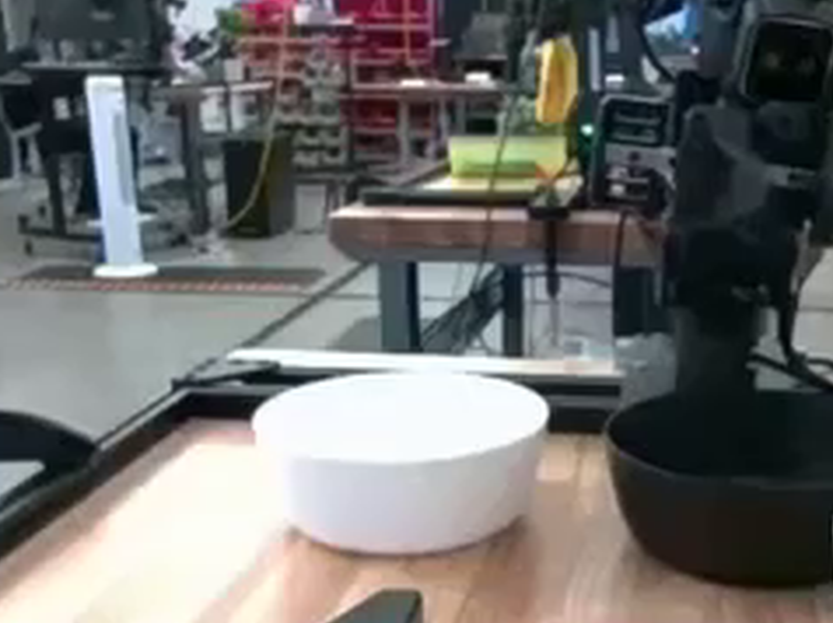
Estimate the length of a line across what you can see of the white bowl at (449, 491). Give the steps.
True span ≈ 12.8 cm
Opposite edges: (281, 465), (533, 465)
Span in the image = 533 − 281 = 252 px
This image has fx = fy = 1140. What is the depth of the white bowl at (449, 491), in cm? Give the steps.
Distance from the camera = focal length × true span / span in the image = 1140 × 12.8 / 252 = 57.9 cm
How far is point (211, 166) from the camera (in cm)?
505.7
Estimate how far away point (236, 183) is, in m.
4.896
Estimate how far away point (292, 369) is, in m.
0.844
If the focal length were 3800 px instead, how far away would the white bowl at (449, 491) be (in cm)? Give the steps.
Distance from the camera = focal length × true span / span in the image = 3800 × 12.8 / 252 = 193.0 cm
